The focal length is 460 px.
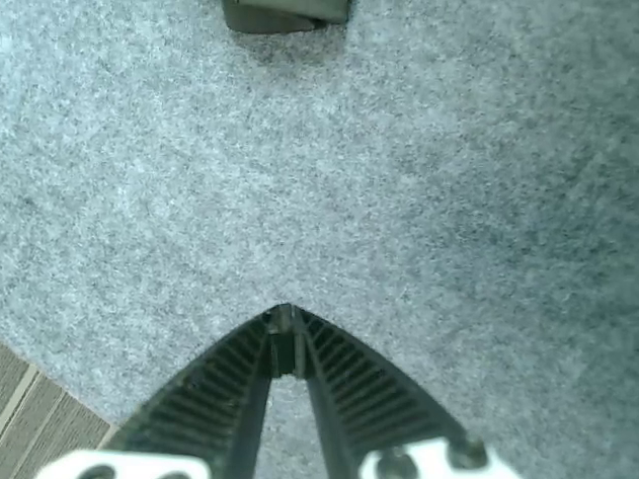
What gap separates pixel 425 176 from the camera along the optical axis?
0.209 meters

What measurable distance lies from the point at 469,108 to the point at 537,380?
12.6 cm

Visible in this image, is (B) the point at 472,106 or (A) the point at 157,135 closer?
(B) the point at 472,106

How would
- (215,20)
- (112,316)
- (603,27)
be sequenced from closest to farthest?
(603,27) < (215,20) < (112,316)

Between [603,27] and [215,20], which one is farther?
[215,20]

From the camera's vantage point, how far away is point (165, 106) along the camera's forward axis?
225 mm

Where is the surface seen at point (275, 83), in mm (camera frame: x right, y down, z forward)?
(-20, -73, 215)

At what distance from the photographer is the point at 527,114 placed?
19.9cm

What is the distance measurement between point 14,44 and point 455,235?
0.241 m

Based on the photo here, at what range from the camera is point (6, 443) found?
3.522 feet

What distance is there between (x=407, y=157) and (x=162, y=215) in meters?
0.124

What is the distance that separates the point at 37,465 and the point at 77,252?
3.664ft

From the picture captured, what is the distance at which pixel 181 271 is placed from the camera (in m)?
0.233

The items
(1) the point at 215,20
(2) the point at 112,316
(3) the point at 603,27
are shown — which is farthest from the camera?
(2) the point at 112,316

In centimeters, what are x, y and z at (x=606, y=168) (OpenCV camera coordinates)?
(12.3, -3.0, 19.7)

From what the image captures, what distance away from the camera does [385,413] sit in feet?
0.292

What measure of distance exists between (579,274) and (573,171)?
4.5cm

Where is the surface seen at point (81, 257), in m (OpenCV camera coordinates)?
(-0.125, 0.010, 0.240)

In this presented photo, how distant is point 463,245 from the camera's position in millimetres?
209

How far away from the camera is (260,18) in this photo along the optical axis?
20.0 cm

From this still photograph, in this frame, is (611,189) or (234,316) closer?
(611,189)

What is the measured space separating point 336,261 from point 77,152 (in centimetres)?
14.4

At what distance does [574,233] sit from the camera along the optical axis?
0.201 metres
